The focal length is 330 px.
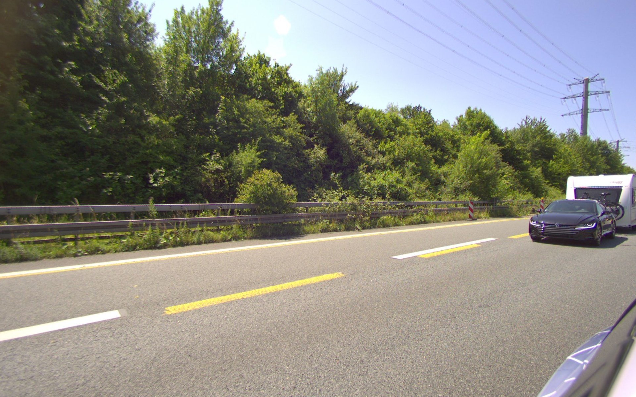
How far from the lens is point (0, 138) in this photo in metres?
10.2

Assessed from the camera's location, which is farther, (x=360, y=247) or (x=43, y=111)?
(x=43, y=111)

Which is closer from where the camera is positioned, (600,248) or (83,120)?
(600,248)

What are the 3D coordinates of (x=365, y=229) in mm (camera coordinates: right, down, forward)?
(2068, 1297, 14494)

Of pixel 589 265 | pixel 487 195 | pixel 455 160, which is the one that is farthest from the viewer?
pixel 455 160

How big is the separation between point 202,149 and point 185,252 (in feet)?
26.6

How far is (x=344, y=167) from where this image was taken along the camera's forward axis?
20.3 meters

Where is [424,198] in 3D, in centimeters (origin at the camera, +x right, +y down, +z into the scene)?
(713, -3, 2212)

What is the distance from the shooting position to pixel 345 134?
66.8ft

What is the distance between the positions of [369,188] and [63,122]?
14.4 m

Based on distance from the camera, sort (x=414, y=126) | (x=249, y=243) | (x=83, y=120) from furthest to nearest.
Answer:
(x=414, y=126)
(x=83, y=120)
(x=249, y=243)

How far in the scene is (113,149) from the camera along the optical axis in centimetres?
1336

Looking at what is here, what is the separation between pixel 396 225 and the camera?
54.6 ft

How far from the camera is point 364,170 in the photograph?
20230 mm

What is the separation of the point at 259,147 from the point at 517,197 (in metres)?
24.7

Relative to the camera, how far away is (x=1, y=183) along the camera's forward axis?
10.9m

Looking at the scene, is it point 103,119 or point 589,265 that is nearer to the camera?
point 589,265

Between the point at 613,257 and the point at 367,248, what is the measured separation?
230 inches

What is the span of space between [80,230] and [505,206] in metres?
27.0

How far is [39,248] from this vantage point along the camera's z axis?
7.84 meters

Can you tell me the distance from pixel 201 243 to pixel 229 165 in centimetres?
604

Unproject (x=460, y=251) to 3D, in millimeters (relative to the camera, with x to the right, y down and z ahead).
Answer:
(3793, 1366, 8805)

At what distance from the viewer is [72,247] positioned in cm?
814
